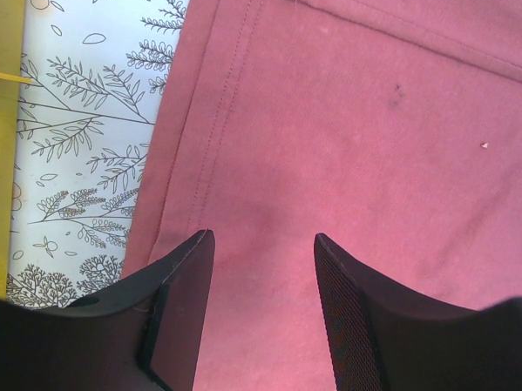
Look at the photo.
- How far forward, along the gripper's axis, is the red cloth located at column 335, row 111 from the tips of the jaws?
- It's 2.9 in.
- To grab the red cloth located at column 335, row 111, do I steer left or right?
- That's right.
